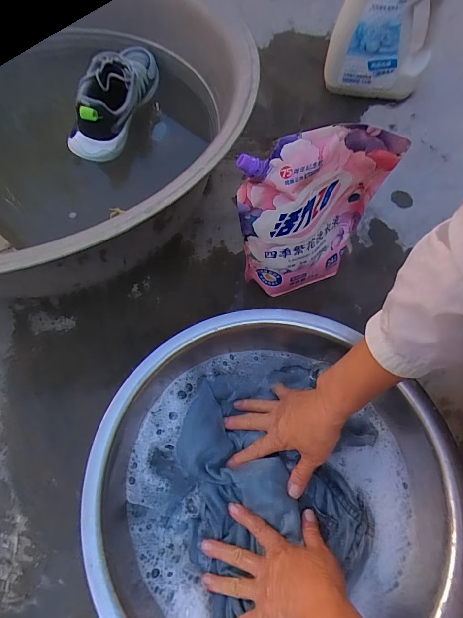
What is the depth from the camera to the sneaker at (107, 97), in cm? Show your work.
Edges: (141, 46), (78, 157)
Actual span across the view ≈ 23.9 cm
Apparent span = √((141 - 78)² + (157 - 46)²) = 128 px
Focal length ≈ 360 px
Distance from the camera = focal length × actual span / apparent span = 360 × 23.9 / 128 = 67.2 cm
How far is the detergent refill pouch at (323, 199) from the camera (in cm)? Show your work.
Edges: (236, 160), (400, 160)
Actual span across the view ≈ 23.6 cm
Apparent span = 400 - 236 = 164 px
Distance from the camera = focal length × actual span / apparent span = 360 × 23.6 / 164 = 51.8 cm
